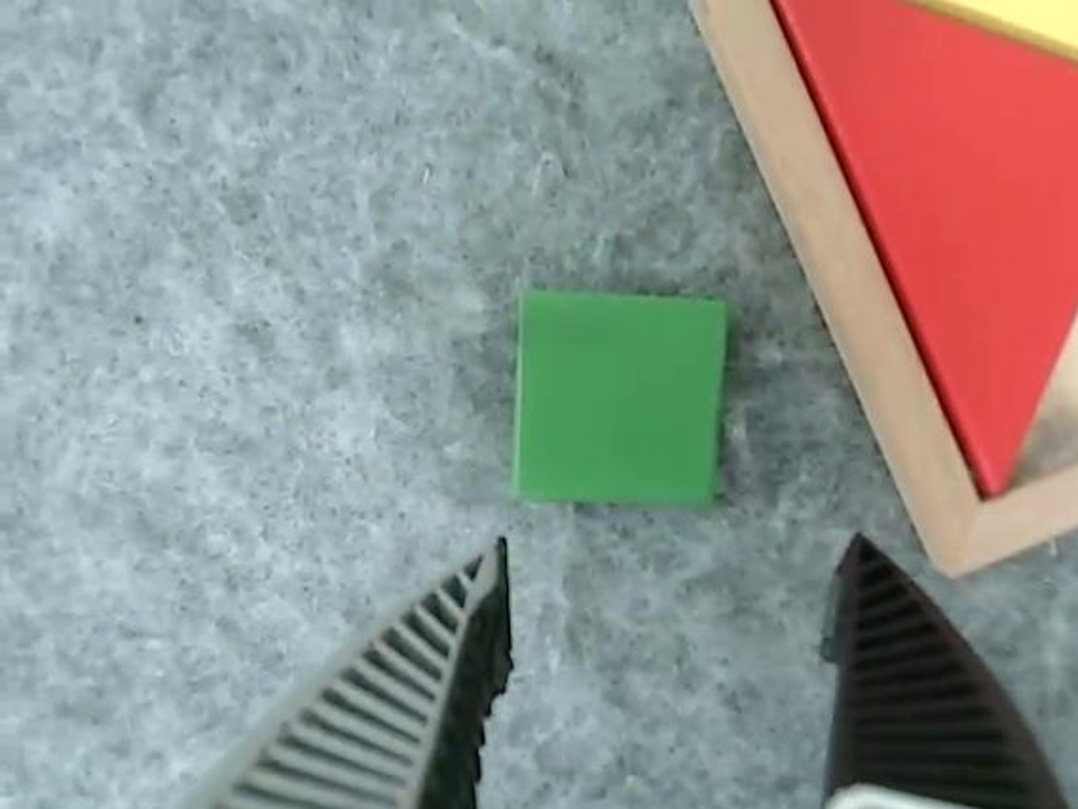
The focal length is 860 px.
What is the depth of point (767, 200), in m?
0.140
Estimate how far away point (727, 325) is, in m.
0.142
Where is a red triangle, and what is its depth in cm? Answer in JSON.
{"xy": [968, 190], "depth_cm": 13.0}
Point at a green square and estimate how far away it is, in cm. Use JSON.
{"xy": [621, 397], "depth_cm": 13.5}
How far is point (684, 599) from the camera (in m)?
0.148
